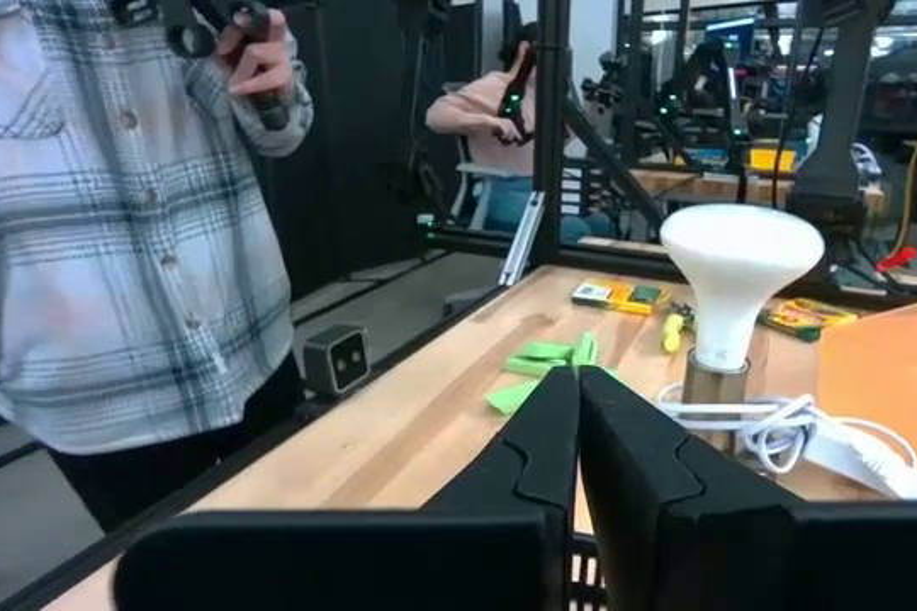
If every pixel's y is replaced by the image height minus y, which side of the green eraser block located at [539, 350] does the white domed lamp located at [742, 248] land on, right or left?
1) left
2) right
2
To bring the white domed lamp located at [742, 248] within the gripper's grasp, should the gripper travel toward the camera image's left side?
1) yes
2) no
2
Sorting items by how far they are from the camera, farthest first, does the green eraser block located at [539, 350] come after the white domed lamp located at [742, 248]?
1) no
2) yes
1
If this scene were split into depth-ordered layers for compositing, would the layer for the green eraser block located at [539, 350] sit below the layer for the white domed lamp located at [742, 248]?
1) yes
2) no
1
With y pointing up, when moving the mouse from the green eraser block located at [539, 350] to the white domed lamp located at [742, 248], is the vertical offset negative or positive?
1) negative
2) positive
2
